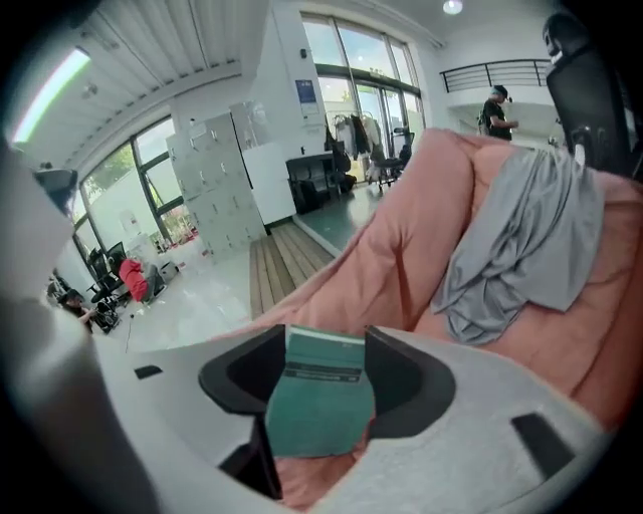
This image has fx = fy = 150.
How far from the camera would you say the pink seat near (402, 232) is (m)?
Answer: 0.26
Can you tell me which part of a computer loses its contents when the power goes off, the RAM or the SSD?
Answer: The RAM
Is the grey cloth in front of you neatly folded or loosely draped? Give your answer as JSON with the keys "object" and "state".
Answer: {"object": "grey cloth", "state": "loosely draped"}
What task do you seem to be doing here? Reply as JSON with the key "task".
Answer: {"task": "handling a flat teal item, like a book, with the gripper by a pink sofa"}
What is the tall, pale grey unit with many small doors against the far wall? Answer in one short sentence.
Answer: It is a bank of lockers.
